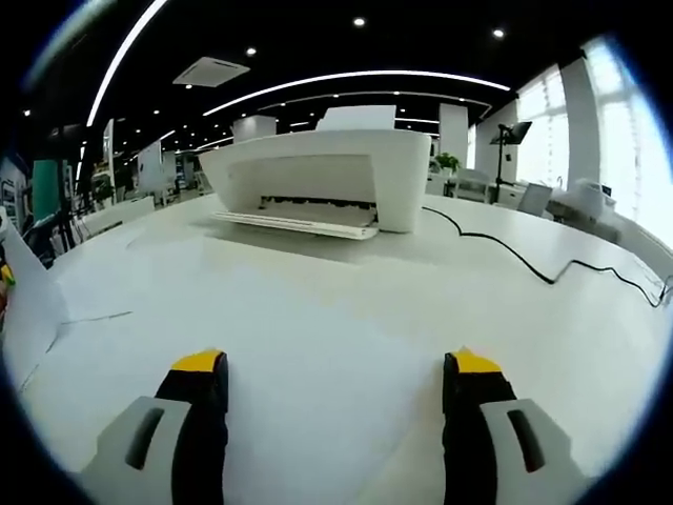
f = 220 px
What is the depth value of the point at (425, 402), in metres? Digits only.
0.089
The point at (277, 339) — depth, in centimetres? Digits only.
13.4
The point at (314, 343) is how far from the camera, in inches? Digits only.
5.2
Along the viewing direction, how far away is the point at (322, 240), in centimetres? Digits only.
30.1
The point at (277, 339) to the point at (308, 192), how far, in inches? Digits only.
11.8
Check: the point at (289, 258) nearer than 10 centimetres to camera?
no
